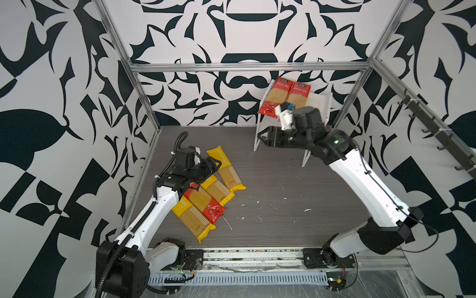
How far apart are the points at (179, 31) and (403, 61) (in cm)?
96.2
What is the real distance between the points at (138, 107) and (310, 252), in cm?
113.7
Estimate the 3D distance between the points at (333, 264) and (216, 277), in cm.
43.4
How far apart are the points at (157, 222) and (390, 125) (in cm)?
100.3
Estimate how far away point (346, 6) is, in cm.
78.1
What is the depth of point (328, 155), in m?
0.466
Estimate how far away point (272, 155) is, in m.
1.103
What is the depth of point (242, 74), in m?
1.014
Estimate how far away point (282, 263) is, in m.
0.746
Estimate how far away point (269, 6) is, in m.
0.776
